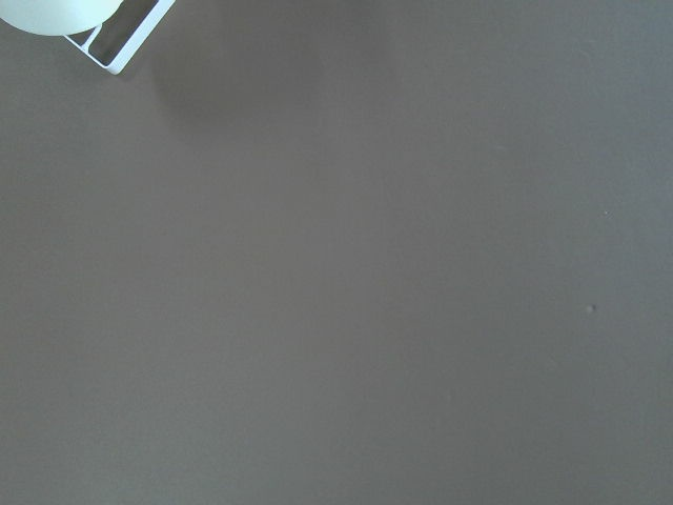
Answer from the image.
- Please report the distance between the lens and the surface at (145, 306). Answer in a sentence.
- The range from the camera to the surface at (145, 306) is 0.366m.
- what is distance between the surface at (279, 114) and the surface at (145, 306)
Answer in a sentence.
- The 3D distance between the surface at (279, 114) and the surface at (145, 306) comes to 0.175m.
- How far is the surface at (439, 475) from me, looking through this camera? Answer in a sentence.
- The z-distance from the camera to the surface at (439, 475) is 0.362m.
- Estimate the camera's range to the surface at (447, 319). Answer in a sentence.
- The distance between the lens and the surface at (447, 319) is 0.360m.
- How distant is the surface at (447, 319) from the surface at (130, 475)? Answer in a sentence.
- Taking depth into account, the surface at (130, 475) and the surface at (447, 319) are 0.265m apart.
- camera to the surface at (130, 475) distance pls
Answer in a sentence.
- The estimated depth of the surface at (130, 475) from the camera is 0.369m.
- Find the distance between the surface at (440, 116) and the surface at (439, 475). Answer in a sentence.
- The 3D distance between the surface at (440, 116) and the surface at (439, 475) comes to 0.264m.
